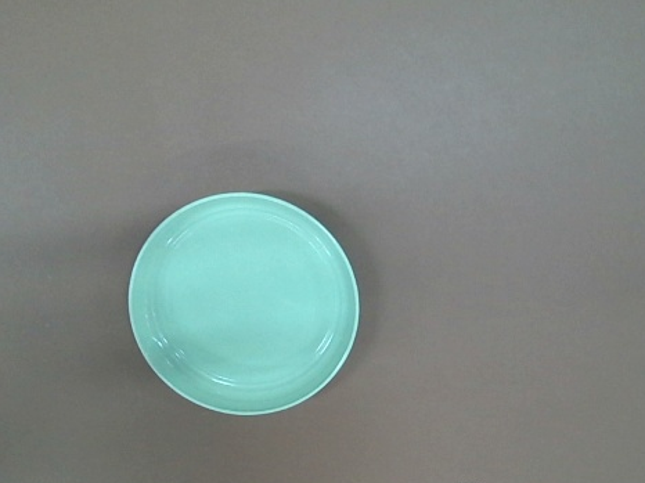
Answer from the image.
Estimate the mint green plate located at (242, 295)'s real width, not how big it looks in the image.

197 mm

